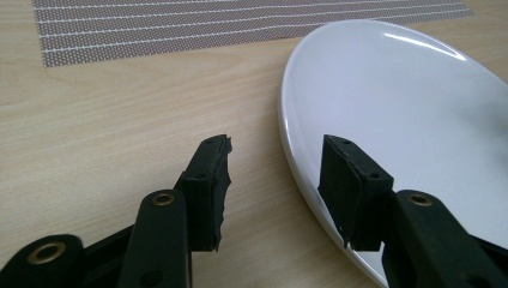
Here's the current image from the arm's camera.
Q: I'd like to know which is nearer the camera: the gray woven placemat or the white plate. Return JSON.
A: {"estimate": "gray woven placemat"}
